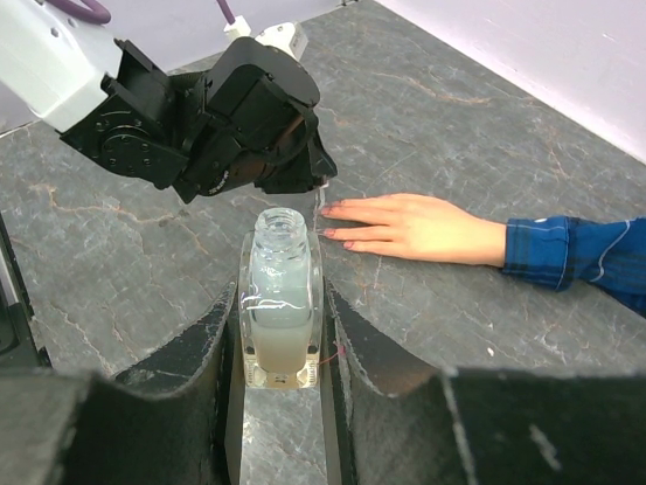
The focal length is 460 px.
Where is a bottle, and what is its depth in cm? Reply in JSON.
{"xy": [280, 285], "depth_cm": 11.2}
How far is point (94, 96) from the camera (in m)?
0.281
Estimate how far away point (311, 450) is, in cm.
37.8
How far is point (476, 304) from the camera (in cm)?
45.6
